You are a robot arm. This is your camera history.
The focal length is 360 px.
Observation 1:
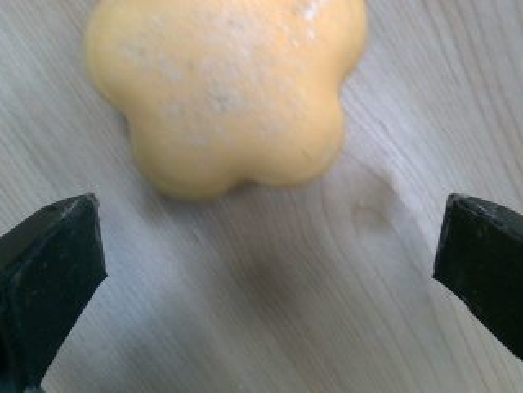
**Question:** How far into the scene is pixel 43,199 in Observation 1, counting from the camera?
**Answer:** 10.9 centimeters

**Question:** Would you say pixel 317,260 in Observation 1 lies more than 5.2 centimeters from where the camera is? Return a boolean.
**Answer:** true

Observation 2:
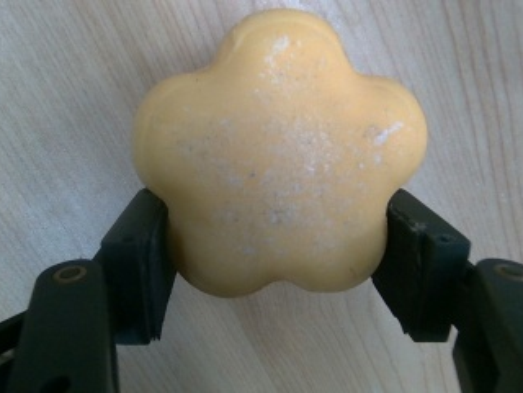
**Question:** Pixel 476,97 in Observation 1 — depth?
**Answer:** 10.8 centimeters

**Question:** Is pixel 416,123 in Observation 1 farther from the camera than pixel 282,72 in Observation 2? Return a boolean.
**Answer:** true

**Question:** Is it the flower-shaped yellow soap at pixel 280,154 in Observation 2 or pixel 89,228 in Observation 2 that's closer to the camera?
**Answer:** the flower-shaped yellow soap at pixel 280,154 in Observation 2

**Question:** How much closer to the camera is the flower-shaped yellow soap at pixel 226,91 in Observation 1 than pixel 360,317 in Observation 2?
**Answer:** 4.8 centimeters

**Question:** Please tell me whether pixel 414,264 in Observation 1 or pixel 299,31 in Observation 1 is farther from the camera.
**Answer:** pixel 414,264 in Observation 1

